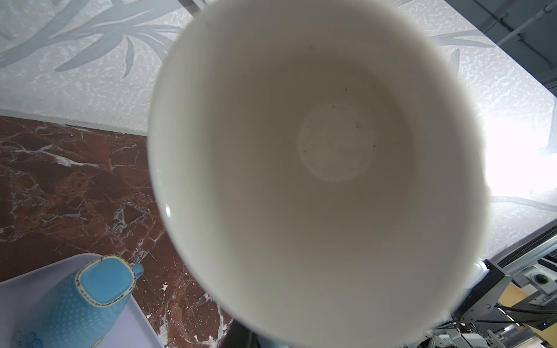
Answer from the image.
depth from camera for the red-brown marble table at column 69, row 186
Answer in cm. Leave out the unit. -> 34.9
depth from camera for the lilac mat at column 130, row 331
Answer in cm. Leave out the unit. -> 28.1
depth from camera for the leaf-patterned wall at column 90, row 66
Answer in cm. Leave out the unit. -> 42.0
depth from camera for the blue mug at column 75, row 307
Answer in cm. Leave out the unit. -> 19.0
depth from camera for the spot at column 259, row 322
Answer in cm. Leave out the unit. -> 6.0
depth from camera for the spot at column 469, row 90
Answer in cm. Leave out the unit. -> 61.5
